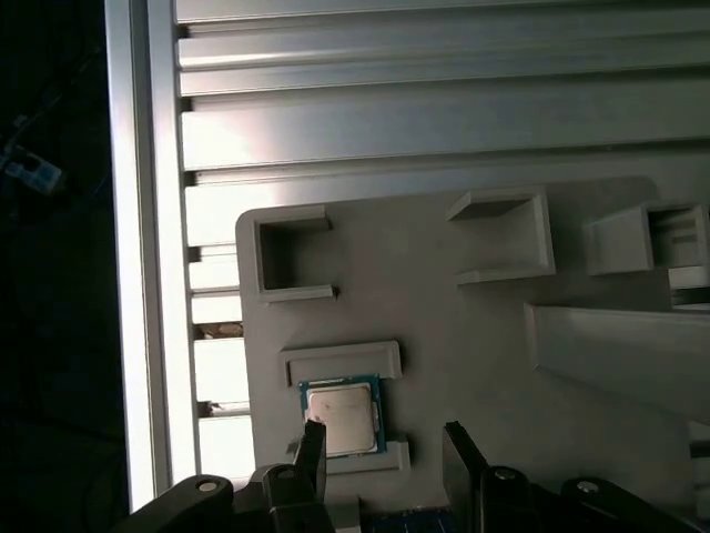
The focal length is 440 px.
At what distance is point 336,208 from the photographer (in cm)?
22.0

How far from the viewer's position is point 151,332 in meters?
0.226

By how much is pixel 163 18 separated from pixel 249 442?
22.6cm

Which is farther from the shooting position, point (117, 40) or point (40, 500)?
point (40, 500)

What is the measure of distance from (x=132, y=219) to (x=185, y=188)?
3.1 cm

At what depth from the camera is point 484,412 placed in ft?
0.711

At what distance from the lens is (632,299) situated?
0.721 feet

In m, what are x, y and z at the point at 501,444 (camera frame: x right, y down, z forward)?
(0.074, 0.084, 0.216)

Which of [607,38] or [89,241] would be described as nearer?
[607,38]

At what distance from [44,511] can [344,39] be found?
128.7 cm

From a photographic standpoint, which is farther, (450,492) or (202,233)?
(202,233)

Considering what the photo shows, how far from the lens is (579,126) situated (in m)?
0.229

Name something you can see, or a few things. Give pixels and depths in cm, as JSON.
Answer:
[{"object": "flat grey tray", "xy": [465, 333], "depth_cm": 21.8}, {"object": "cpu", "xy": [342, 416], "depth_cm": 20.3}]

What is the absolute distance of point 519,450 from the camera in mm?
216

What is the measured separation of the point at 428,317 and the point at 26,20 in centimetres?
135.5

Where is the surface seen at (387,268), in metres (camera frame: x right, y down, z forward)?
(0.017, -0.003, 0.218)

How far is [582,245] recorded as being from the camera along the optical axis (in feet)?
0.722

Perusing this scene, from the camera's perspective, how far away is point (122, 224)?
225 millimetres
